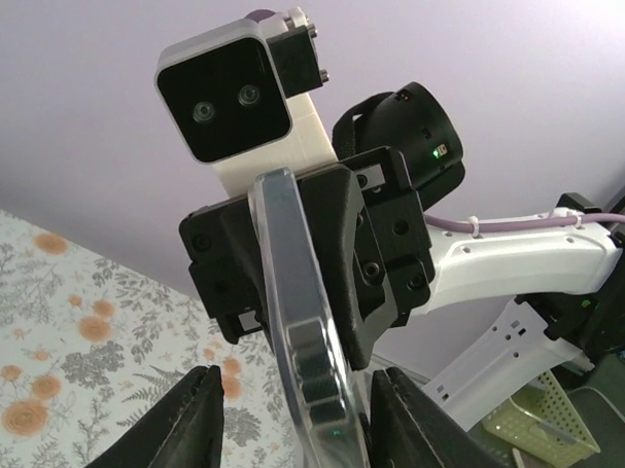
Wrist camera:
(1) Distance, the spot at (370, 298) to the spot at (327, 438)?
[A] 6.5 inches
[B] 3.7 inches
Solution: B
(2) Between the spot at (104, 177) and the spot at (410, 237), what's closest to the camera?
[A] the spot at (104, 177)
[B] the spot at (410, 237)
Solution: B
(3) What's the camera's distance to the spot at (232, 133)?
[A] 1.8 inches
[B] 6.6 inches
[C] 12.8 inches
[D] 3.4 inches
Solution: B
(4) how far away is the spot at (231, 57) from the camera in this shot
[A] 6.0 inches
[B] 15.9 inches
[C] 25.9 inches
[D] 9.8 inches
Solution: A
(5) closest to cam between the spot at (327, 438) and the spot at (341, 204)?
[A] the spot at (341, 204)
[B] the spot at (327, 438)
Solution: B
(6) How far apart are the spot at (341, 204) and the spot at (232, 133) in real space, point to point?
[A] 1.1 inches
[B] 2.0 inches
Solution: B
